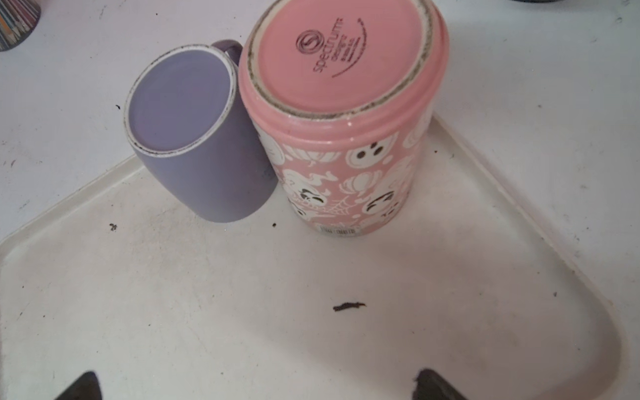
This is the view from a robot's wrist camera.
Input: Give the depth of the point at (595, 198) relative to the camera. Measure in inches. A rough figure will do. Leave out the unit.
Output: 9
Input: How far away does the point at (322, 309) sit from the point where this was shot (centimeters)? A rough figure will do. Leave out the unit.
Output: 22
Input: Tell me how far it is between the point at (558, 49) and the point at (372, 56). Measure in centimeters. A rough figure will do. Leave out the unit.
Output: 20
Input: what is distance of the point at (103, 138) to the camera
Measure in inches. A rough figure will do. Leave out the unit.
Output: 11
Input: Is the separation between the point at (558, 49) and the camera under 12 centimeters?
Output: no
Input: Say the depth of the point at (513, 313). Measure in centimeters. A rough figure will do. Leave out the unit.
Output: 21
